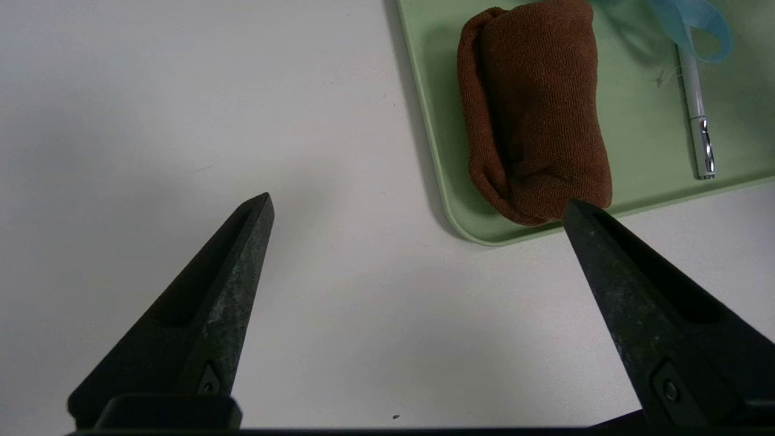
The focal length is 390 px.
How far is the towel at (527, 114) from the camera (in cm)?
21.3
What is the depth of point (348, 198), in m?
0.261
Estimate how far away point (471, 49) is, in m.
0.237
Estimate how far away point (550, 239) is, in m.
0.279
